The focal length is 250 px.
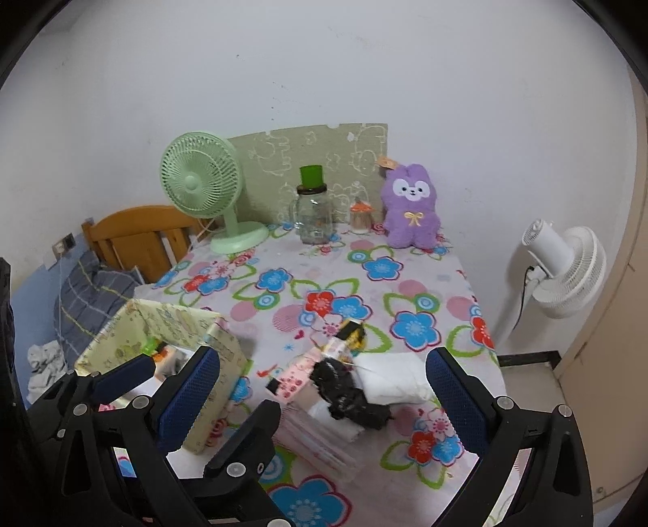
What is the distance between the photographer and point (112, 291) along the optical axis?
0.780m

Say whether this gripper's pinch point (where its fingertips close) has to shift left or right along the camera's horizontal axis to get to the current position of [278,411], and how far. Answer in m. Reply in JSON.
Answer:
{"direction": "left", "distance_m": 0.022}

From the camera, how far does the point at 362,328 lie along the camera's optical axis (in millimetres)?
311

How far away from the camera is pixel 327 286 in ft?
1.515

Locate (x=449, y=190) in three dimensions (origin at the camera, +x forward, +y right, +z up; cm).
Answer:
(58.9, 35.0, 23.8)

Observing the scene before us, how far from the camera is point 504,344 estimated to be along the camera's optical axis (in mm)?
877

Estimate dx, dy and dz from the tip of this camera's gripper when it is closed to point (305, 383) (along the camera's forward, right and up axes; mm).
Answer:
(154, -21, -91)

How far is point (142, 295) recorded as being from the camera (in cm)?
65.8

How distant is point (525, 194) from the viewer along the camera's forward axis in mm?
525

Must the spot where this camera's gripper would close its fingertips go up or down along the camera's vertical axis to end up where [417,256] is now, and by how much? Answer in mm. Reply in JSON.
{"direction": "up", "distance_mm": 82}

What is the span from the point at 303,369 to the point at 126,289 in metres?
0.955

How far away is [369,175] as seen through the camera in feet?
2.029

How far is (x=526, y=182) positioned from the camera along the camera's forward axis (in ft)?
1.658

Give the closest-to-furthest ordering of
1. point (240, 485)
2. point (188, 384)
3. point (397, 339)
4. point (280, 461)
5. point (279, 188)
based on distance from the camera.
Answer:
point (240, 485)
point (188, 384)
point (280, 461)
point (397, 339)
point (279, 188)

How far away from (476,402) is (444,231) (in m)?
0.689

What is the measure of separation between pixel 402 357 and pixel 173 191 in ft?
1.907

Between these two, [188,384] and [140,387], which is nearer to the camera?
[188,384]

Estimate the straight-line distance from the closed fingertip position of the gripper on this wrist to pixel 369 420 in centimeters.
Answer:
15.2

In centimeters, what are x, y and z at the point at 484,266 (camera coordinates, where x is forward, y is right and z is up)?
(69.0, 53.0, 3.5)

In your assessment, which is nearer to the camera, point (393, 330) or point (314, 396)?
point (314, 396)

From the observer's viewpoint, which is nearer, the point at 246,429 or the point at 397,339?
the point at 246,429

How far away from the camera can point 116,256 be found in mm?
961

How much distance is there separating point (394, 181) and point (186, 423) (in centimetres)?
60.3

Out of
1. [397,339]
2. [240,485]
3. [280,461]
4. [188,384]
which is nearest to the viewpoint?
[240,485]

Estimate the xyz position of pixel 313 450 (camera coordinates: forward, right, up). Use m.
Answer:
(0.216, -0.009, -0.182)

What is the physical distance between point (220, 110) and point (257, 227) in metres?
0.379

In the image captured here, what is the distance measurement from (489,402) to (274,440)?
246mm
